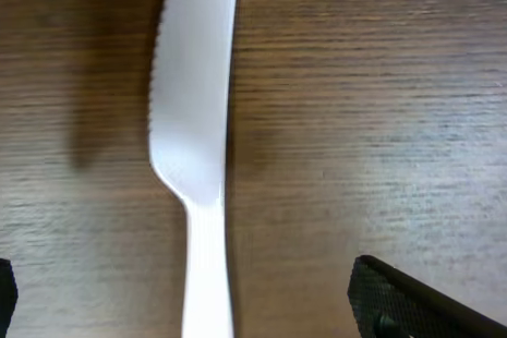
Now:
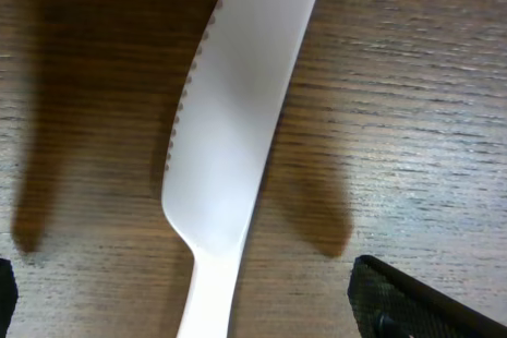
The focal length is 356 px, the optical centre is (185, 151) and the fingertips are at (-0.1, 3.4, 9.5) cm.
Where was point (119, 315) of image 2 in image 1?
[135, 273]
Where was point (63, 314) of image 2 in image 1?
[88, 277]
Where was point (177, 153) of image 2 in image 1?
[155, 116]
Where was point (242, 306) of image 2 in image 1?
[237, 256]
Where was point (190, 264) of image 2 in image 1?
[186, 219]
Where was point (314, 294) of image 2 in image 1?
[300, 237]
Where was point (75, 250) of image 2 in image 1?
[90, 214]
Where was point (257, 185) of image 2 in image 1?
[226, 140]
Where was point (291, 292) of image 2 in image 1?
[279, 237]
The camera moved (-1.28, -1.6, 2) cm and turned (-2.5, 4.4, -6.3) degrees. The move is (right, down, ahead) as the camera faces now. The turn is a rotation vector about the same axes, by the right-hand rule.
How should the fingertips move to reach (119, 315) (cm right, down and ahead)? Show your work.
In image 1: (135, 273)
Lens distortion: small
With the camera's turn undone = (135, 273) rotated by (2.5, -4.4, 6.3) degrees = (95, 250)
Shift in y = 250 - 315 = -65 px
Pixels from centre = 250 - 151 = 99 px
Depth = (focal length * move down - pixels from centre * move ahead) / shift = (356 * (-1.6) - 99 * 2) / (-65) = (-569.6 - 198) / (-65) = -767.6 / (-65) = 11.8 cm
Right of the camera = (x - centre x) * depth / focal length = (119 - 185) * 11.8 / 356 = -2.2 cm
Down from the camera = (y - centre y) * depth / focal length = (315 - 151) * 11.8 / 356 = 5.4 cm
Offset = (right, down, depth) - fingertips = (-2.2, 5.4, 11.8) - (-0.1, 3.4, 9.5) = (-2.1, 2.0, 2.3) cm
Would closing now pinch that exact spot? no
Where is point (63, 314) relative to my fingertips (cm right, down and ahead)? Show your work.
In image 1: (88, 277)
Lens distortion: small
With the camera's turn undone = (88, 277) rotated by (2.5, -4.4, 6.3) degrees = (47, 250)
Shift in y = 250 - 314 = -64 px
Pixels from centre = 250 - 151 = 99 px
Depth = (focal length * move down - pixels from centre * move ahead) / shift = (356 * (-1.6) - 99 * 2) / (-64) = (-569.6 - 198) / (-64) = -767.6 / (-64) = 12.0 cm
Right of the camera = (x - centre x) * depth / focal length = (63 - 185) * 12.0 / 356 = -4.1 cm
Down from the camera = (y - centre y) * depth / focal length = (314 - 151) * 12.0 / 356 = 5.5 cm
Offset = (right, down, depth) - fingertips = (-4.1, 5.5, 12.0) - (-0.1, 3.4, 9.5) = (-4.0, 2.1, 2.5) cm
Would closing now pinch that exact spot? no
